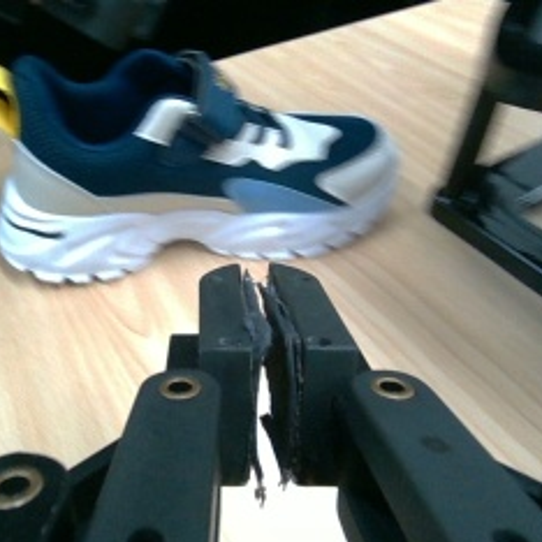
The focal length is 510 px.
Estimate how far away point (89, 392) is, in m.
0.23
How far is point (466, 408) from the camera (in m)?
0.21
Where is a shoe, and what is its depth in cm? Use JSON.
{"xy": [156, 163], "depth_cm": 23.1}
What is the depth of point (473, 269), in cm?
26.4
